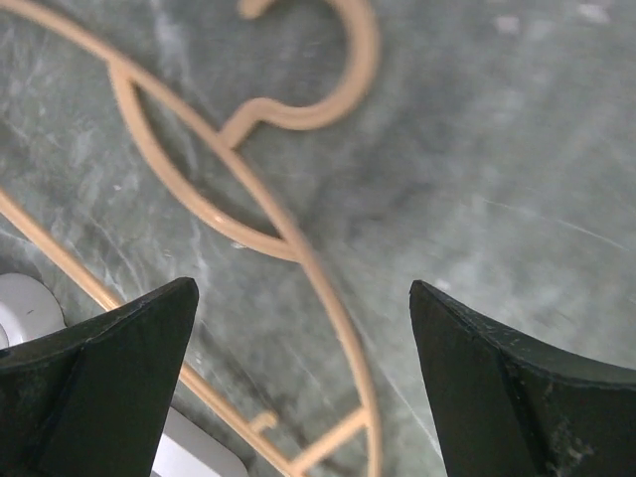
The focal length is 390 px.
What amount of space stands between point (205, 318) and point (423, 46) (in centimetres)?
18.0

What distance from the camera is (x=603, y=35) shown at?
0.155 m

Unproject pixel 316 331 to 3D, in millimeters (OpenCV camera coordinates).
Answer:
(0, 49, 213)

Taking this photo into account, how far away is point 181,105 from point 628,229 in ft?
0.708

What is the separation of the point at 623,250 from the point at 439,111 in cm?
10.4

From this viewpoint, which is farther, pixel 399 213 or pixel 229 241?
pixel 229 241

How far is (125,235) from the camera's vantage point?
0.221m

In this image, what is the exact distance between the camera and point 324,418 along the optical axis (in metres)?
0.227

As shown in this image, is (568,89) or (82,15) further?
(82,15)

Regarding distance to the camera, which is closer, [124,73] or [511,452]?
[511,452]

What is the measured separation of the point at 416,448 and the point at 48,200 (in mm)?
257

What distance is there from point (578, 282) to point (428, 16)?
0.139 meters

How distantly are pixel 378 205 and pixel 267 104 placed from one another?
0.071m

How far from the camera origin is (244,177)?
196mm

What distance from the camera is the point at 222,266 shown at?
214 mm

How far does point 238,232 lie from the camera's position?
0.659 feet

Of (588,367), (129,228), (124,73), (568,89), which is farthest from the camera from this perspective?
(129,228)

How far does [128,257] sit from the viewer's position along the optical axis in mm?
225

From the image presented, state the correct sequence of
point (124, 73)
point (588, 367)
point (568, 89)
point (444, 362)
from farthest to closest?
point (124, 73), point (568, 89), point (444, 362), point (588, 367)

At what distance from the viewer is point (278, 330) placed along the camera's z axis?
21.8 centimetres

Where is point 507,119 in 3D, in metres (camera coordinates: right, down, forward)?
(0.083, -0.053, 0.169)

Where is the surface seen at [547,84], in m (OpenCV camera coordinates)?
(0.097, -0.066, 0.163)

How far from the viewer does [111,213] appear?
21.9cm
